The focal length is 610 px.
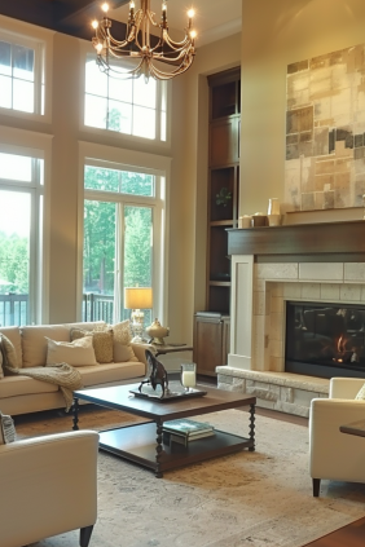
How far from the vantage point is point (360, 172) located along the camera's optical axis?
5766mm

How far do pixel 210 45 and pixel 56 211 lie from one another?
3.17m

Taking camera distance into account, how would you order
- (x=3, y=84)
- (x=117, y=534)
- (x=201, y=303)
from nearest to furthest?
(x=117, y=534) < (x=3, y=84) < (x=201, y=303)

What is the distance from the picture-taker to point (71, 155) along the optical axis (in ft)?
24.5

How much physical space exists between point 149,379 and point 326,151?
2930mm

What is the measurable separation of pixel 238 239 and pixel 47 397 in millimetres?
2674

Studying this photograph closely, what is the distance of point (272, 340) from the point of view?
669cm

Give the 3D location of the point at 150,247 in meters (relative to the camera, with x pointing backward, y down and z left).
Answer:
(-8.46, -0.36, 0.44)

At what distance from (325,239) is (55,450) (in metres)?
3.75

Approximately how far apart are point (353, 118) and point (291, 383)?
267cm

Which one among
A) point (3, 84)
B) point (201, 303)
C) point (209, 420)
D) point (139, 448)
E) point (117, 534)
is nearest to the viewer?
point (117, 534)

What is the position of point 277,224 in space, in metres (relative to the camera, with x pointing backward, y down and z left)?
(-6.39, -0.52, -1.00)

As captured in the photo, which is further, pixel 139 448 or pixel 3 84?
pixel 3 84

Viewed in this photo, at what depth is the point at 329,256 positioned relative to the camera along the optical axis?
595 centimetres

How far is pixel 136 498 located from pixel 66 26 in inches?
221

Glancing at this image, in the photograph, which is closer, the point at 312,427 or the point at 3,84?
the point at 312,427

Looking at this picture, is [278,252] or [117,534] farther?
[278,252]

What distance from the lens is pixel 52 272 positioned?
7264 millimetres

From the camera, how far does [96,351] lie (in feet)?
21.2

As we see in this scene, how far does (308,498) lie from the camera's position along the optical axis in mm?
3809

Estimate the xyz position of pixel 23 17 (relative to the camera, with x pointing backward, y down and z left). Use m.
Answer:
(-7.02, -2.91, 1.80)

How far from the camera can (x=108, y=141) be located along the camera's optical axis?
7853mm

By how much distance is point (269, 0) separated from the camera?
260 inches
